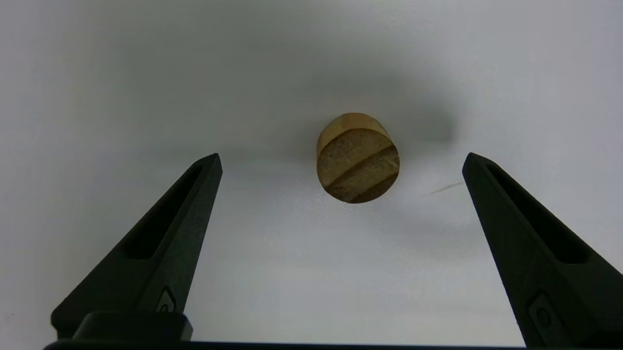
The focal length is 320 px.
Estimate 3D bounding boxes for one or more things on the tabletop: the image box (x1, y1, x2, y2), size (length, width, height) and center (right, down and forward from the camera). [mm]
1. wooden cylinder: [316, 113, 400, 203]; [32, 30, 23]; [17, -9, 129] mm

